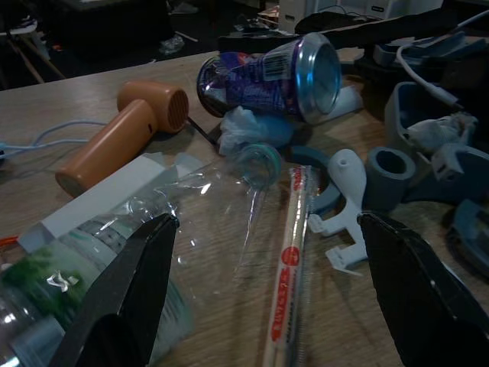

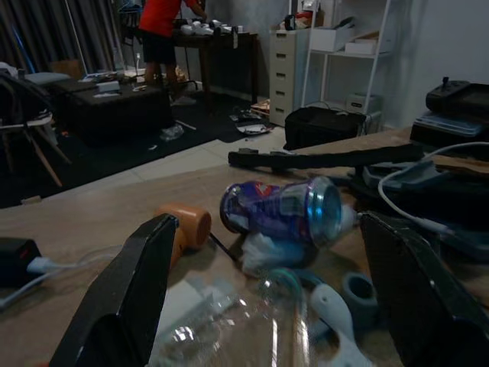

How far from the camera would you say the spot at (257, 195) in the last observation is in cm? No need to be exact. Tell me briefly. Estimated at 30 centimeters.
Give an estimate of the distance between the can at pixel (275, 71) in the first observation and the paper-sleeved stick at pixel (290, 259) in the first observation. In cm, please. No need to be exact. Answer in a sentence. They're about 13 centimeters apart.
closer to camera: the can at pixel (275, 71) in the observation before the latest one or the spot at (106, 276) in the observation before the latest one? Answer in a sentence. The spot at (106, 276) in the observation before the latest one is the nearer one.
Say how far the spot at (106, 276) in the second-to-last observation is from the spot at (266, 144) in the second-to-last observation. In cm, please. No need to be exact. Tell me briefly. approx 18 centimeters
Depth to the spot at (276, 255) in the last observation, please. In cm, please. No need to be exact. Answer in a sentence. That's 27 centimeters.
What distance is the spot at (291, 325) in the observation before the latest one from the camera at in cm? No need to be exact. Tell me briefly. About 15 centimeters from the camera.
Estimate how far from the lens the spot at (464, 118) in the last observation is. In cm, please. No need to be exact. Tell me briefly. Depth: 50 centimeters.
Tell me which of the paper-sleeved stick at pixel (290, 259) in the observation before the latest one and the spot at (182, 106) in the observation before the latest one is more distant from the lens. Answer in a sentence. It's the spot at (182, 106) in the observation before the latest one.
